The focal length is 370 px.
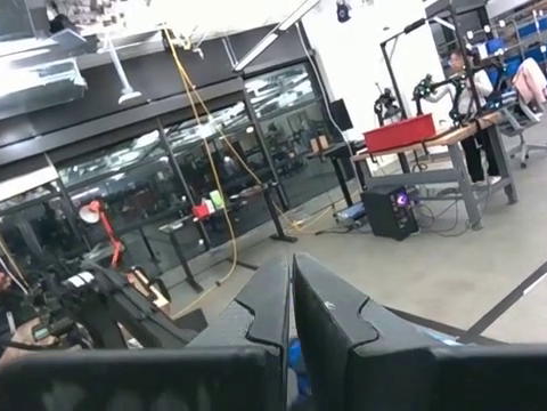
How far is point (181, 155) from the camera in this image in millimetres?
5135

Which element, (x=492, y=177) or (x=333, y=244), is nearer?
(x=492, y=177)

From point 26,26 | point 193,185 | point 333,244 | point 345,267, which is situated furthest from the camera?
point 193,185

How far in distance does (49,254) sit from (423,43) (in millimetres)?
5060

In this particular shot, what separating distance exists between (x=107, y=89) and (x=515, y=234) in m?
4.83

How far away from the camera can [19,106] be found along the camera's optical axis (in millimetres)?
4198

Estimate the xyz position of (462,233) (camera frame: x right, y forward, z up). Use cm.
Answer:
(164.0, 327.5, -24.2)

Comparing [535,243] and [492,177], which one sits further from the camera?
[492,177]

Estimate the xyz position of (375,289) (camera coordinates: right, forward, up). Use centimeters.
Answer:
(78.7, 290.5, -64.7)

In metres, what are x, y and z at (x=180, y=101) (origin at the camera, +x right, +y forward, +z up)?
(-1.289, 5.112, 1.446)

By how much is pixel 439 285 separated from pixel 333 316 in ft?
9.34

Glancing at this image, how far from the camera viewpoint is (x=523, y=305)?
2.12 m

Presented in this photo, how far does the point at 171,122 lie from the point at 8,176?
2.12m

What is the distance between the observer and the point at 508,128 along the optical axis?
4.16 m

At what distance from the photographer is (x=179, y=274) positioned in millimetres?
5036

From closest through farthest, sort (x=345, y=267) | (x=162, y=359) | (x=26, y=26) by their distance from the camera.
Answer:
(x=162, y=359) → (x=26, y=26) → (x=345, y=267)

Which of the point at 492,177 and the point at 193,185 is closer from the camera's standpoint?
the point at 492,177

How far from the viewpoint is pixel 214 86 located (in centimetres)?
526.2

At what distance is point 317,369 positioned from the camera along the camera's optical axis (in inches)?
3.16

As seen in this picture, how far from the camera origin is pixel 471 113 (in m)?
3.52

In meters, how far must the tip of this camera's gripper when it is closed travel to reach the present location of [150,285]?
2.10

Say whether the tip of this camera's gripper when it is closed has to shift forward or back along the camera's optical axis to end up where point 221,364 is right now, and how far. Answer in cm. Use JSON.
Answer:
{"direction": "back", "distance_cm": 7.4}

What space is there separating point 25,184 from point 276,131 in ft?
11.13

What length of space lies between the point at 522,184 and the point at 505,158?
571mm

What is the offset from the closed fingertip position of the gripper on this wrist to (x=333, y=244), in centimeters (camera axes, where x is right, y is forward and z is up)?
(66.7, 414.3, -42.7)

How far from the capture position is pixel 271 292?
3.07 inches

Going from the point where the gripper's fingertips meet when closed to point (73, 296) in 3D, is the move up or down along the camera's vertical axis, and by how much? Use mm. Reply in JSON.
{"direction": "down", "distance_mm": 119}
